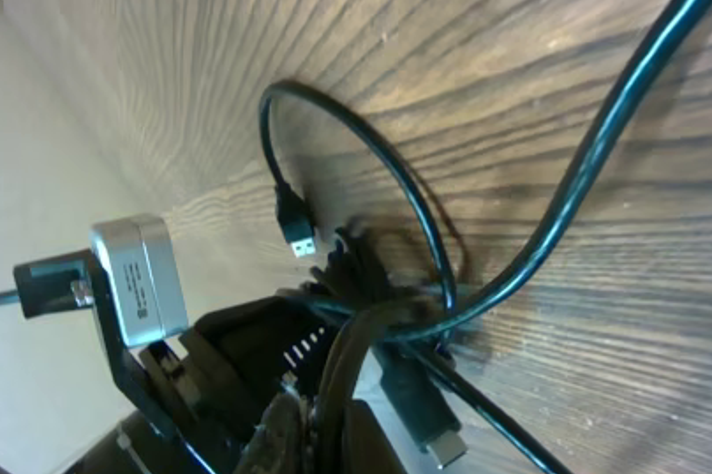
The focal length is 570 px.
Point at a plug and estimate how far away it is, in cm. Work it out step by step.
Position in the image: (293, 210)
Edges: (286, 184), (304, 256)
Size in pixels = sqrt((304 - 286)**2 + (256 - 184)**2) = 74 px
Physical size ~ 3.9 cm
Distance = focal length * physical size / size in pixels = 570 * 3.9 / 74 = 30.0 cm
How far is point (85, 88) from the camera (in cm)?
67.1
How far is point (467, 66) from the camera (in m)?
0.140
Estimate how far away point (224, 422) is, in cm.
19.9
